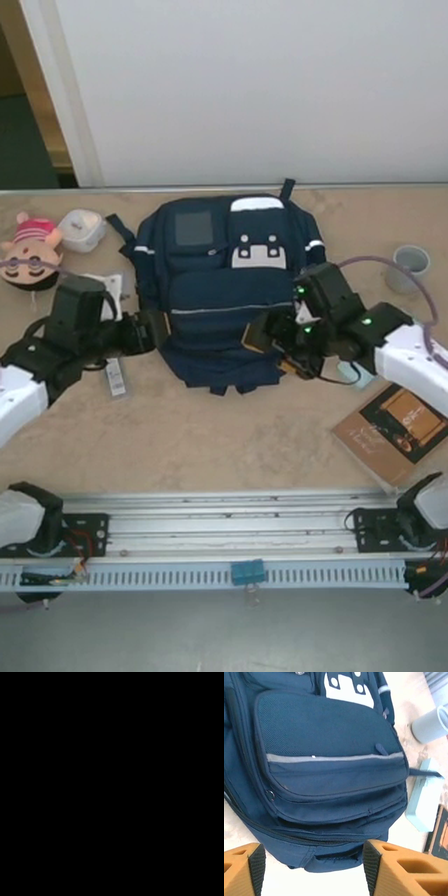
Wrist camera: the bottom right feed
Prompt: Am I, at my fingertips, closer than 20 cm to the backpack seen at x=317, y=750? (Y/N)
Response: Y.

